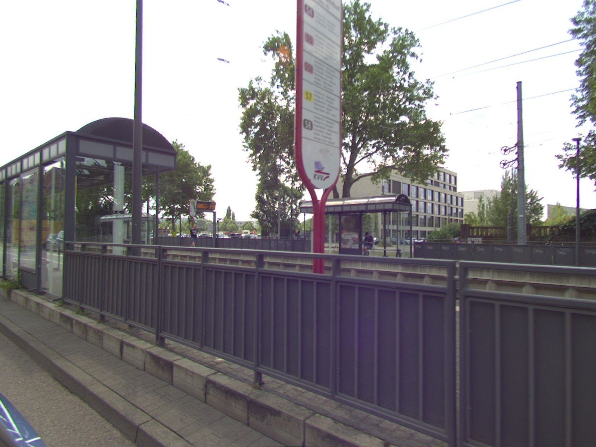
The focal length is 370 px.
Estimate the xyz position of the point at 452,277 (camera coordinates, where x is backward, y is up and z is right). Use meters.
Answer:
(-12.14, -1.72, 5.03)

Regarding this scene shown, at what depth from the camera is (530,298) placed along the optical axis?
9995mm

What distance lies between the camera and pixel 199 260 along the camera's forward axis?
71.3 ft

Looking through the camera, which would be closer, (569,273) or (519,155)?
(569,273)

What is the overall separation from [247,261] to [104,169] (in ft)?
39.3

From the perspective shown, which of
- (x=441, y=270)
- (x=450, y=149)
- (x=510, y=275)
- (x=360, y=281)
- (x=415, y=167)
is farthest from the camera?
(x=415, y=167)

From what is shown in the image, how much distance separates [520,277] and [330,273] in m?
6.92

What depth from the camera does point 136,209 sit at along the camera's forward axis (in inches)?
170

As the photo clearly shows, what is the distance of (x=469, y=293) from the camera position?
11.0 meters

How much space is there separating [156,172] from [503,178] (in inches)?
1748

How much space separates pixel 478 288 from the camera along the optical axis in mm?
11665

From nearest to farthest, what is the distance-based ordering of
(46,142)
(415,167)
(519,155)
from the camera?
1. (46,142)
2. (519,155)
3. (415,167)

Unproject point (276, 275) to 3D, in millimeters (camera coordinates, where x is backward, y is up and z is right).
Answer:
(-14251, -1943, -816)

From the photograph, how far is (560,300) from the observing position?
955 cm

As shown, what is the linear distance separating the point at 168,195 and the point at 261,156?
66.9ft

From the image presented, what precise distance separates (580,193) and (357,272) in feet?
27.9

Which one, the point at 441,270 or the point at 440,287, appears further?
the point at 441,270

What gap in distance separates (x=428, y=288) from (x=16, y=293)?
34.8 feet

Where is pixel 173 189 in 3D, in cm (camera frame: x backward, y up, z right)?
(-4797, 425, -1608)

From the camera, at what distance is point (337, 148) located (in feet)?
114

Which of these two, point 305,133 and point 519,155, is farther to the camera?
point 519,155

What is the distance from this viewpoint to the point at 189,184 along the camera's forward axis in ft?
150

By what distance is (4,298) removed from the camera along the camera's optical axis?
7.28 metres
